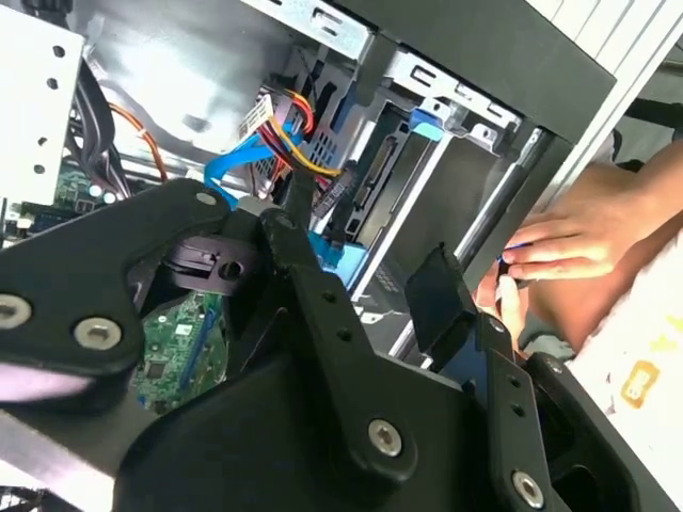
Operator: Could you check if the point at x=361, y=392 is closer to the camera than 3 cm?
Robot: no
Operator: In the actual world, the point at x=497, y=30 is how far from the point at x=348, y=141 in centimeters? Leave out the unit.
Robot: 8.0
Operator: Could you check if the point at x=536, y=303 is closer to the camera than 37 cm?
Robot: no
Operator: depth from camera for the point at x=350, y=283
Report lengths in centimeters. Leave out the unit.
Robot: 23.4
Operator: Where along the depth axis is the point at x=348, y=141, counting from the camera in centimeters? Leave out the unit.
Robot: 20.9
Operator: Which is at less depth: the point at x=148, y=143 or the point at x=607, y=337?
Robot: point at x=148, y=143
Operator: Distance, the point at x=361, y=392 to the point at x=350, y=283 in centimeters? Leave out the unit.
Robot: 16.6
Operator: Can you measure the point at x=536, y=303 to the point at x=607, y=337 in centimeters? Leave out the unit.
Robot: 14.3
